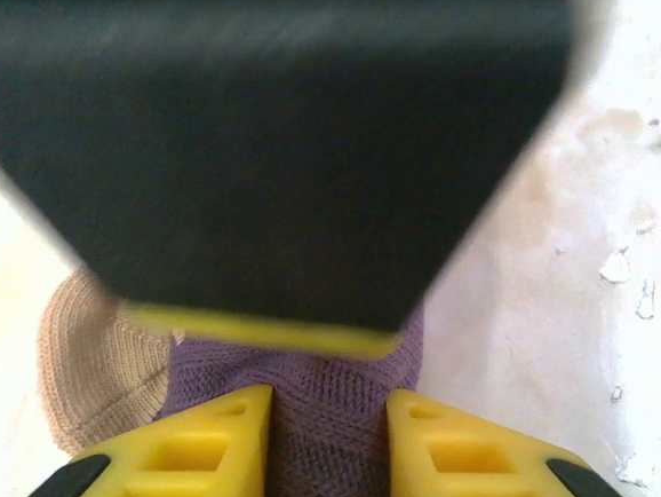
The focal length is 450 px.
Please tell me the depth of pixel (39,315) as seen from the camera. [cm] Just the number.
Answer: 16.1
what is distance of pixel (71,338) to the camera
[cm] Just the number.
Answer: 11.4
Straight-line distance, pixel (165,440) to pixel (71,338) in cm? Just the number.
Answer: 6.1
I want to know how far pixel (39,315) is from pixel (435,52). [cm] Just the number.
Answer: 17.5
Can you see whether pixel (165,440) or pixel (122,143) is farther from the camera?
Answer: pixel (165,440)
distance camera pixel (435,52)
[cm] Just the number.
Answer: 3.3
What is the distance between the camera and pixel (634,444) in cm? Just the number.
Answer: 10.3
